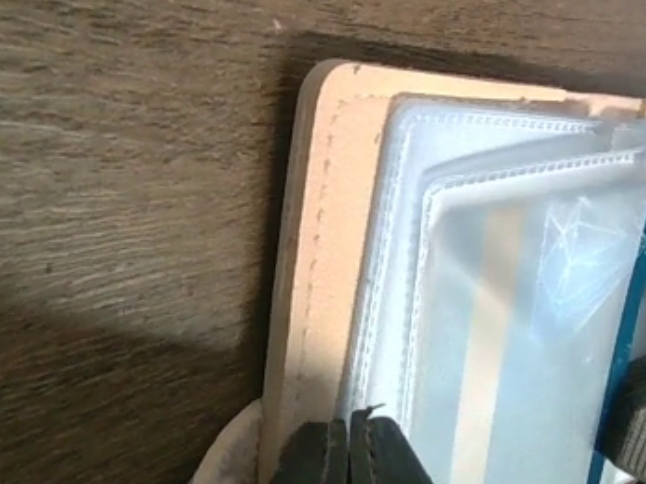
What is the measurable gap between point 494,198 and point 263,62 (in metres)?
0.045

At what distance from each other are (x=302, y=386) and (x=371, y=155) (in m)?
0.030

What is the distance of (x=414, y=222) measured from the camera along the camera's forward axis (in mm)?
97

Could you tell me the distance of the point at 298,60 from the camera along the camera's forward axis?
8.3cm

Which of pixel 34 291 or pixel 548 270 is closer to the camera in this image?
pixel 34 291

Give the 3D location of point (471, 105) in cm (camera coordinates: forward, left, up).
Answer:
(10.1, -2.1, 1.9)

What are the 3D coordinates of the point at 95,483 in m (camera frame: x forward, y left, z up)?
(0.076, 0.023, -0.024)

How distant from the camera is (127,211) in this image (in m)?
0.071

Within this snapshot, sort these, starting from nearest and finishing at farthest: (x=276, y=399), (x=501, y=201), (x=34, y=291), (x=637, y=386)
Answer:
(x=34, y=291) → (x=276, y=399) → (x=501, y=201) → (x=637, y=386)

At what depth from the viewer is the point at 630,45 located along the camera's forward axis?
0.161 metres

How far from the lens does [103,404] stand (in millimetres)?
74

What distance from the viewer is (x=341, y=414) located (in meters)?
0.097

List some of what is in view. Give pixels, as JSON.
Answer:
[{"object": "thin blue strip", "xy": [641, 283]}]

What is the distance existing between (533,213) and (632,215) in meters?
0.041

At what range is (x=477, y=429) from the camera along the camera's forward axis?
4.74 inches

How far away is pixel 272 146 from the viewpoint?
0.275ft

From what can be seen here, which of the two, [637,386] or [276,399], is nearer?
[276,399]

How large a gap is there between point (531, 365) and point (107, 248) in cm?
8.2
